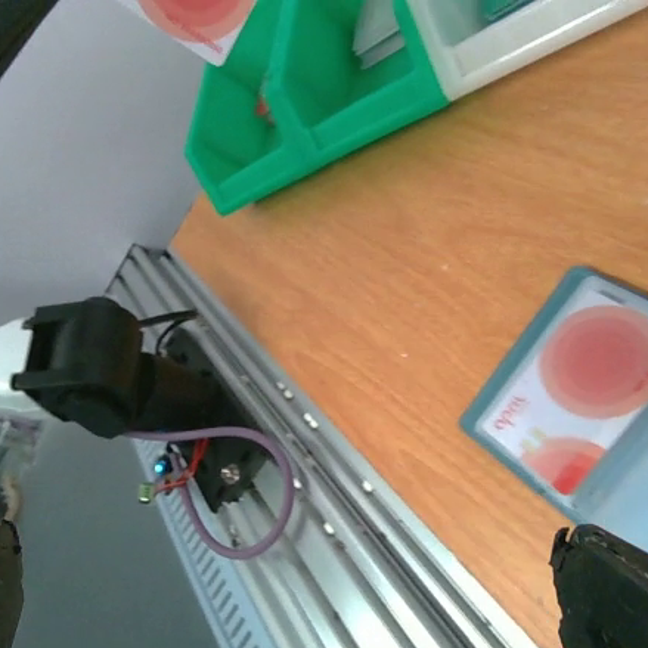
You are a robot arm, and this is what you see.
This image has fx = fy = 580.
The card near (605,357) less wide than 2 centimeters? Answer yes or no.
no
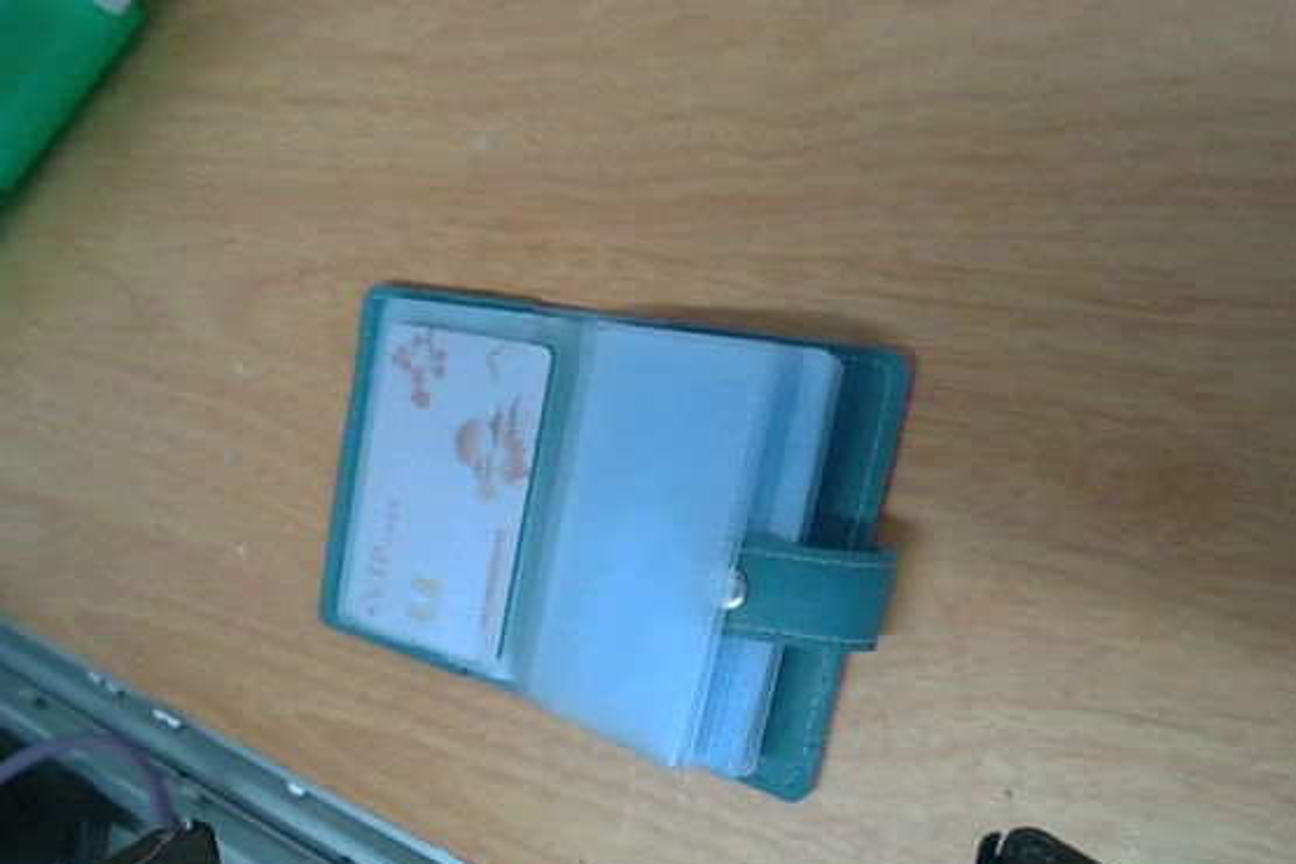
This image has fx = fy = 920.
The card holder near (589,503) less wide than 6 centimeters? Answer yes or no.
no
